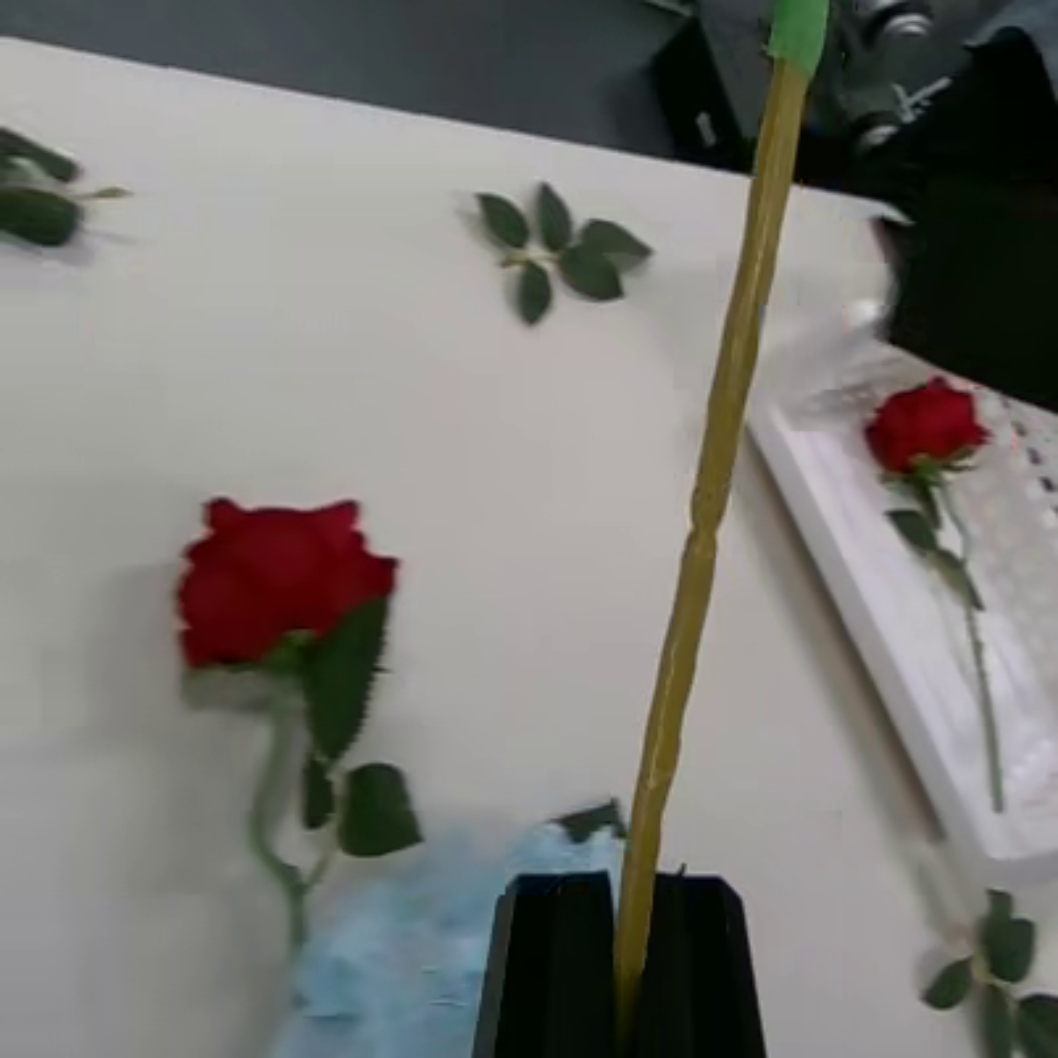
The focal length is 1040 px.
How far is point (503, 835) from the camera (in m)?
0.47
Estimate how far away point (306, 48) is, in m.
1.75
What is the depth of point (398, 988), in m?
0.35
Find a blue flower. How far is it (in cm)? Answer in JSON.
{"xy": [393, 988], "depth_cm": 35.0}
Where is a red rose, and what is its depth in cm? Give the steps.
Location: (238, 590)
Edges: (180, 584), (393, 584)
Size in the image = 393 - 180 = 213 px
Actual size ≈ 8.0 cm
Distance = focal length * actual size / size in the image = 1040 * 8.0 / 213 = 39.1 cm
